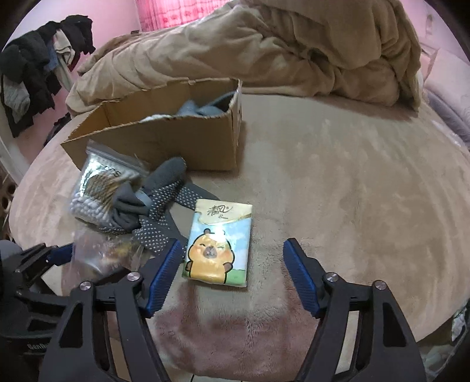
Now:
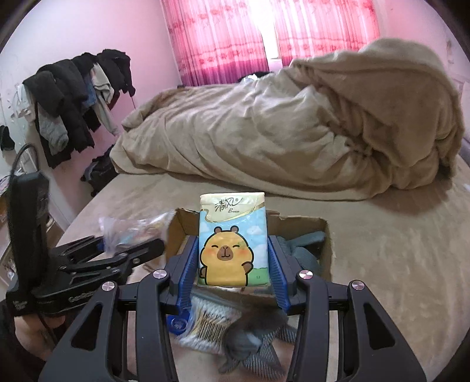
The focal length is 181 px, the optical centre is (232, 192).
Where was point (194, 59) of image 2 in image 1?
[157, 18]
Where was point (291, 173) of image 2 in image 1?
[218, 69]
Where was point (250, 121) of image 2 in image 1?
[183, 35]
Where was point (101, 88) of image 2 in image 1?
[62, 51]
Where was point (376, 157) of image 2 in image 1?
[316, 62]
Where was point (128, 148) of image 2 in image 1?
[81, 88]
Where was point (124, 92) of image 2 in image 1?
[85, 53]
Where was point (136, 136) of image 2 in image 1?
[88, 76]
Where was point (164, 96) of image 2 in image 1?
[117, 41]
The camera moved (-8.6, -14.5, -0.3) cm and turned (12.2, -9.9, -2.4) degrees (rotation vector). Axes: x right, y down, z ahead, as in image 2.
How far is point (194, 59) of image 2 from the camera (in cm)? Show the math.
In image 1: (157, 18)
Lens distortion: too large to triangulate
Depth: about 217.7 cm
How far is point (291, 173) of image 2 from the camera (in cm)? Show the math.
In image 1: (218, 69)
Lens distortion: too large to triangulate
Depth: about 36.6 cm
